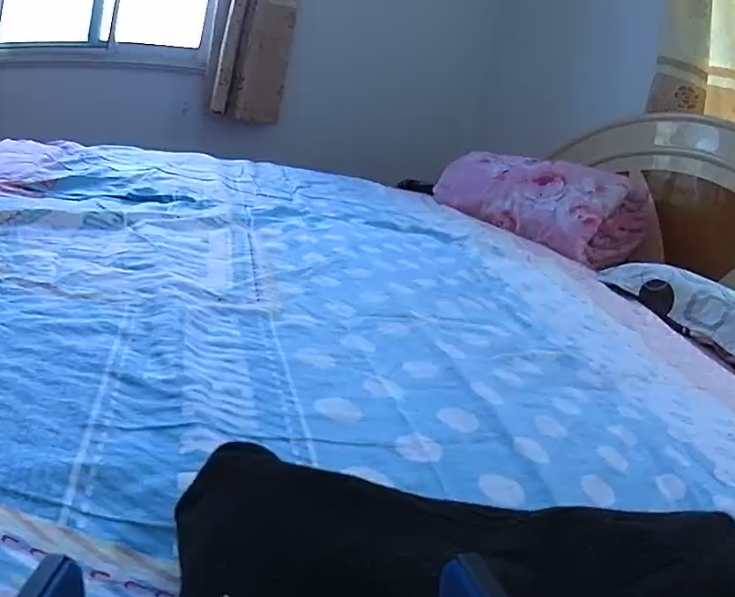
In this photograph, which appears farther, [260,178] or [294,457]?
[260,178]

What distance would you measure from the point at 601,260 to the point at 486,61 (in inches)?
61.23

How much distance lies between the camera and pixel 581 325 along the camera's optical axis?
0.74 meters

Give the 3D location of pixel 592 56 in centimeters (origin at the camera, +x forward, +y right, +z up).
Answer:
(180.8, 88.8, 95.7)

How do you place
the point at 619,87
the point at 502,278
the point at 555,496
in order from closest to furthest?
the point at 555,496, the point at 502,278, the point at 619,87

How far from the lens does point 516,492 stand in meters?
0.31

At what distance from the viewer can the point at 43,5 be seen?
5.996ft

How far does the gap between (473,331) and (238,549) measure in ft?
1.40

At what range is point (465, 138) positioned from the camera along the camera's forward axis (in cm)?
257.3

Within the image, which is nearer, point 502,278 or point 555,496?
point 555,496

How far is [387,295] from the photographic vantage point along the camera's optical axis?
0.59m

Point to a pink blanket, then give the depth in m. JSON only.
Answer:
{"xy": [549, 205], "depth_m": 1.350}

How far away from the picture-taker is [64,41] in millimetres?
1899

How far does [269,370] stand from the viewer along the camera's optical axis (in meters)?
0.38

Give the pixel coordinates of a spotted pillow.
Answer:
[732,338]

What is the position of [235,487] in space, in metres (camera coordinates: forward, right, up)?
(0.200, -0.052, -0.075)

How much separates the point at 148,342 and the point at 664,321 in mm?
987

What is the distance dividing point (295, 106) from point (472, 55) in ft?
2.97

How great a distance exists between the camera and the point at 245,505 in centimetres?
19.3
